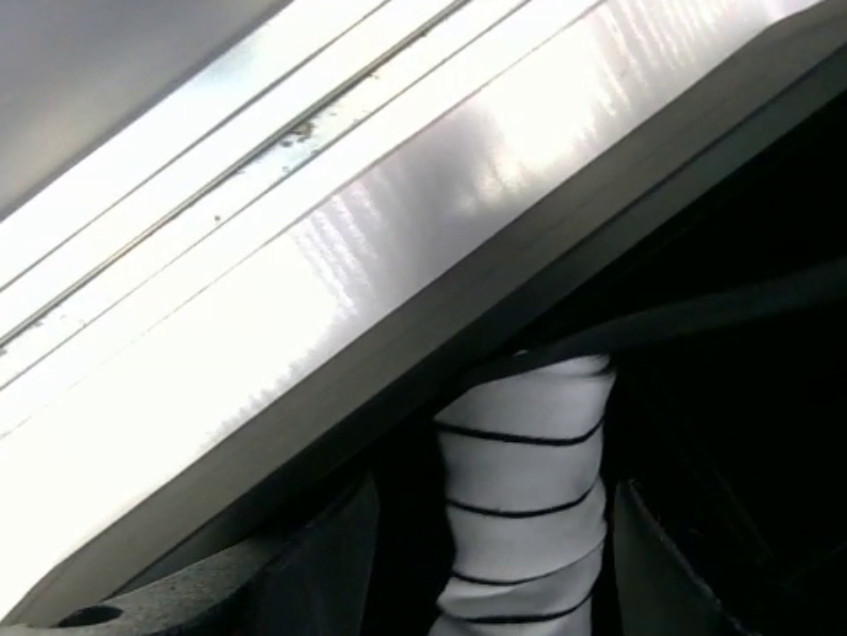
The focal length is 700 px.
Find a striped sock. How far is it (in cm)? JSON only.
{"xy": [521, 437], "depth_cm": 13.8}
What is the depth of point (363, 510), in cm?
13.3
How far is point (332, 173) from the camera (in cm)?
18.4
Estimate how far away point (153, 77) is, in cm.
17.0
